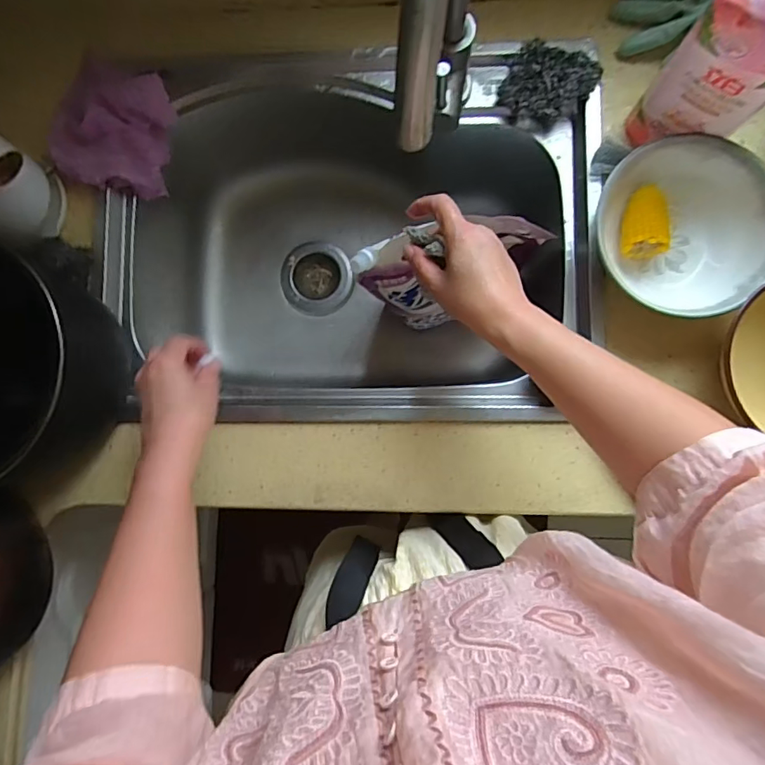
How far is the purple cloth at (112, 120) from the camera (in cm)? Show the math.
Edges: (102, 61), (102, 188)
Physical span ≈ 14.9 cm
Span in pixels = 188 − 61 = 127 px
Focal length ≈ 500 px
Depth = focal length × physical span ÷ span in pixels = 500 × 14.9 ÷ 127 = 58.7 cm
